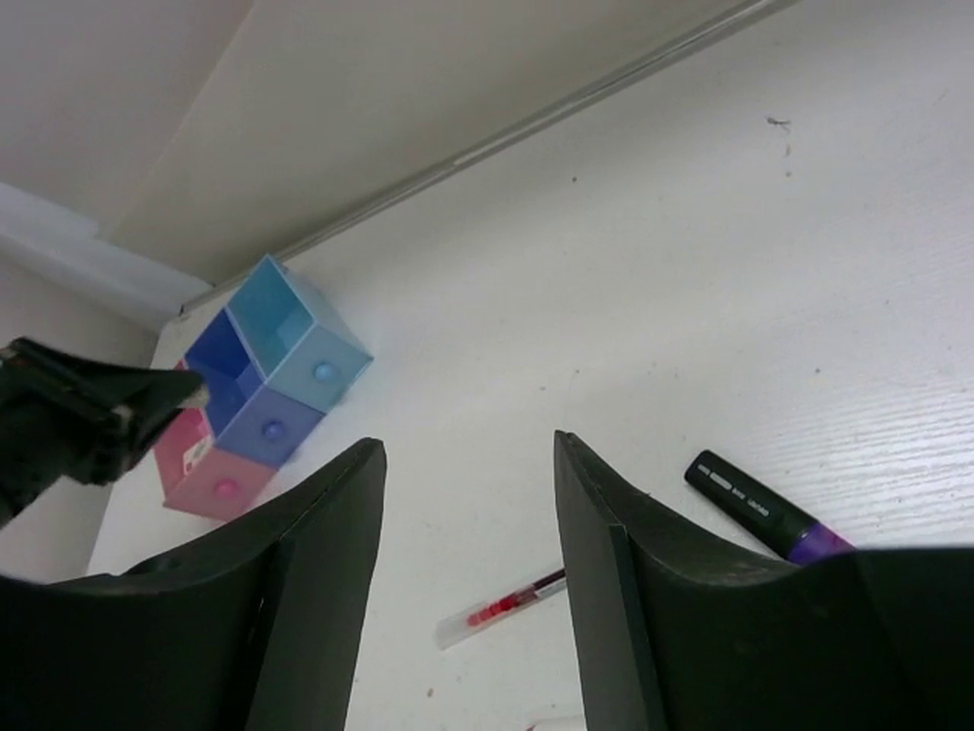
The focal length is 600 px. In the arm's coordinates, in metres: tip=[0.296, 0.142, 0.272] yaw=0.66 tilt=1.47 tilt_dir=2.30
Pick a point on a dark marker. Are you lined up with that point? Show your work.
Dark marker: at (779, 524)
Where the gripper would land if lowered straight down: (736, 613)
Error right in the picture ≈ 0.035 m
Error up in the picture ≈ 0.039 m
Picture right, in the arm's axes = (cos(yaw), sin(yaw)) = (cos(0.66), sin(0.66)) = (0.790, 0.613)
Picture up, in the arm's axes = (-sin(yaw), cos(yaw)) = (-0.613, 0.790)
Move = error right × picture right + error up × picture up = 0.035 × (0.790, 0.613) + 0.039 × (-0.613, 0.790) = (0.004, 0.052) m
Goal = tip + move = (0.296, 0.142) + (0.004, 0.052) = (0.300, 0.194) m
Length of the move = √(0.004² + 0.052²) = 0.052 m
Lined up (within 0.02 m)? 0.052 ≥ 0.02, so no
